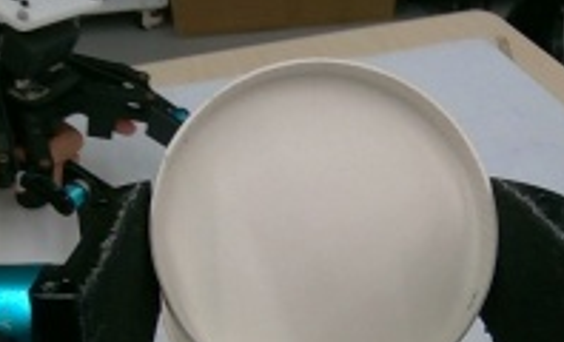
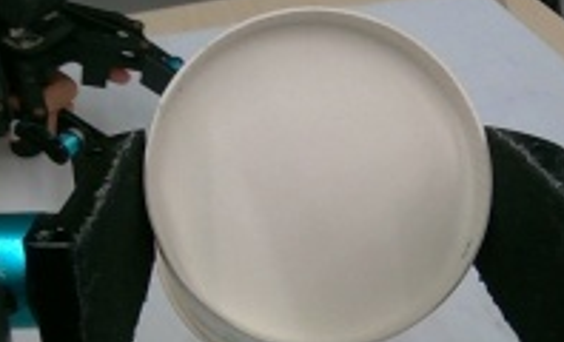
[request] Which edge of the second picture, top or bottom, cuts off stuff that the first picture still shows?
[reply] top
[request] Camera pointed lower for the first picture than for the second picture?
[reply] no
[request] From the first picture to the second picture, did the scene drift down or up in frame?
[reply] up
